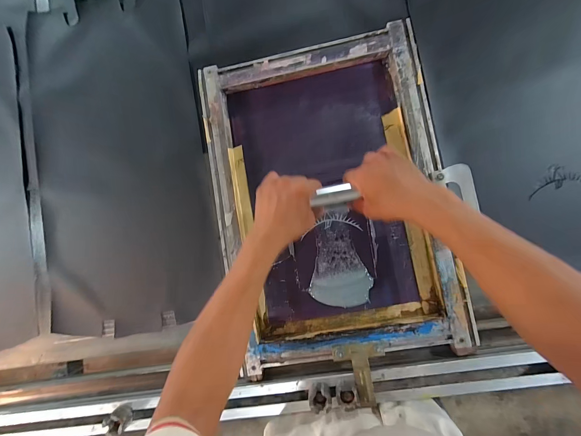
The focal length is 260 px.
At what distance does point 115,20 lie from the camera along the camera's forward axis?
0.557 metres

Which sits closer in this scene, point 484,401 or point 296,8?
point 296,8

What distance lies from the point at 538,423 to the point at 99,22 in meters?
2.097

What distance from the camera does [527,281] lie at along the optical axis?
0.792 feet

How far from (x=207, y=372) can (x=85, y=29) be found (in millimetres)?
739

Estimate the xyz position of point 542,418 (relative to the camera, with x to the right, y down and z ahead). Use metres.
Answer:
(1.102, 0.878, 1.145)

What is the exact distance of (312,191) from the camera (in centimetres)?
36.5

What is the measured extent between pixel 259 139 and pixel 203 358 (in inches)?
14.92

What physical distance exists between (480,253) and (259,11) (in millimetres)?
581

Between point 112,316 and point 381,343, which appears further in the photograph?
point 112,316

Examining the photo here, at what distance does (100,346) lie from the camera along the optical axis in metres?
0.516

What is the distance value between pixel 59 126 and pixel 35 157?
9.0 centimetres

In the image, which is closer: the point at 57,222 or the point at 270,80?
the point at 270,80

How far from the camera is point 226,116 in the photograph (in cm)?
51.0

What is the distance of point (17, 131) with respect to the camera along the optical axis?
57.2 centimetres

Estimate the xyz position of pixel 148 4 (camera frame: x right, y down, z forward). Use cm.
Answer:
(-29.8, -44.8, 55.1)

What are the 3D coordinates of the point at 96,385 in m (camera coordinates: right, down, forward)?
(-0.394, 0.340, 0.531)

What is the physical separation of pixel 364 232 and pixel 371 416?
0.292 metres

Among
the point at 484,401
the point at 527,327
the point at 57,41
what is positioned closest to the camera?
the point at 527,327

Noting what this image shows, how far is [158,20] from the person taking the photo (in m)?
0.543

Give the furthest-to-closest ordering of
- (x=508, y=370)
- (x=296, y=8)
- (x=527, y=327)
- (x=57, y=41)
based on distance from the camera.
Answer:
(x=57, y=41), (x=296, y=8), (x=508, y=370), (x=527, y=327)

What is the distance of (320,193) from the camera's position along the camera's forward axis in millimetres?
372

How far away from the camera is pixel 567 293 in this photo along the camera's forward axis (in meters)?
0.223
